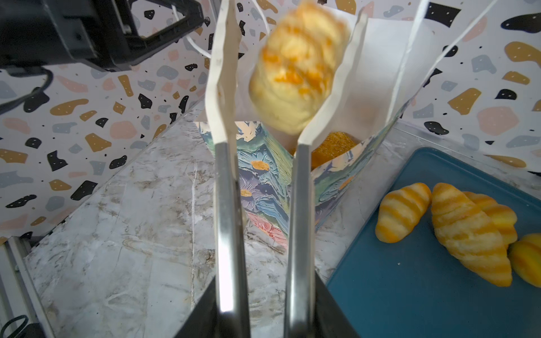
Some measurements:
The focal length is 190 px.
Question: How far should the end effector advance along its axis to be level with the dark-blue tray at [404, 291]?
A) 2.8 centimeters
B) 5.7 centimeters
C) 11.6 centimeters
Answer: C)

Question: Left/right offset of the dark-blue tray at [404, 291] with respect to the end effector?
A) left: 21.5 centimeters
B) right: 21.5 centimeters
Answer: B)

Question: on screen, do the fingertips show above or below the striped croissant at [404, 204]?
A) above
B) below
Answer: B)

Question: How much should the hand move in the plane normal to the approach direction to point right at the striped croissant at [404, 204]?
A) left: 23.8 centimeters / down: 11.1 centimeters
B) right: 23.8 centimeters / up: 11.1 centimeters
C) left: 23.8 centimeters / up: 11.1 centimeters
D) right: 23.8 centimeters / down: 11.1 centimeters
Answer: D)

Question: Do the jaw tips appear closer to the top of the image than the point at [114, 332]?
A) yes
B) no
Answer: A)

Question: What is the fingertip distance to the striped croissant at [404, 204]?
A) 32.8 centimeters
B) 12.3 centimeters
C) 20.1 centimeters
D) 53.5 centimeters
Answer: A)

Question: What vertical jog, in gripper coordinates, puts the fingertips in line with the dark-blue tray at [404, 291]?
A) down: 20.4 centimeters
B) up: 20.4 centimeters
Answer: A)

